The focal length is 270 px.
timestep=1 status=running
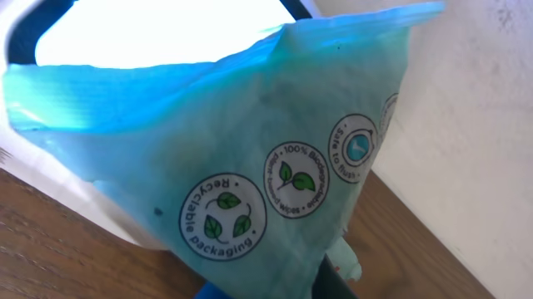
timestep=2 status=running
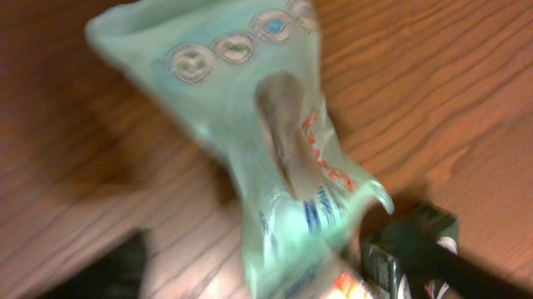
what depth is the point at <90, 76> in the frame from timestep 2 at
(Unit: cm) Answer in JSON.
{"answer_cm": 10.0}
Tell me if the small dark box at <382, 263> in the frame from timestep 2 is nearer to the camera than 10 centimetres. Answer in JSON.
{"answer": false}
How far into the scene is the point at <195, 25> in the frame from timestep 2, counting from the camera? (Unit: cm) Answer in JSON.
{"answer_cm": 10.9}
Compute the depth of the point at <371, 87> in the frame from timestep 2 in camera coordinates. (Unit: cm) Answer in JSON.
{"answer_cm": 15.5}
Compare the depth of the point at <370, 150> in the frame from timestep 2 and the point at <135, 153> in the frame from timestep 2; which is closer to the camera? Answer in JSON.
{"answer": "point at <135, 153> in the frame from timestep 2"}
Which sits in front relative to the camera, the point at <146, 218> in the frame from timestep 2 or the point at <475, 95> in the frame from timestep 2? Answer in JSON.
{"answer": "point at <146, 218> in the frame from timestep 2"}
